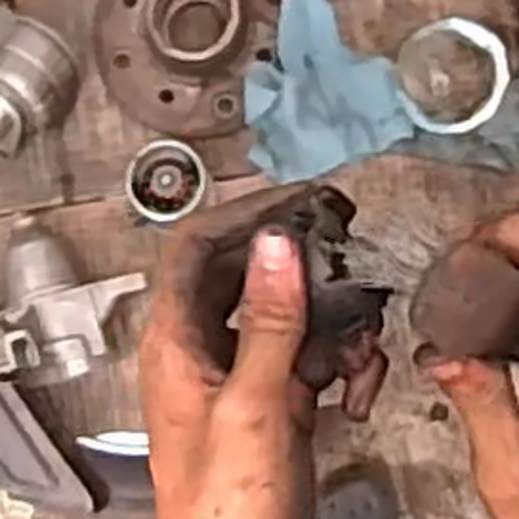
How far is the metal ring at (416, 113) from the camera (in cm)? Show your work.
Edges: (454, 16), (454, 135)
Actual span ≈ 8.1 cm
Span in pixels = 135 - 16 = 119 px
Focal length ≈ 1230 px
Distance = focal length × actual span / span in pixels = 1230 × 8.1 / 119 = 83.7 cm
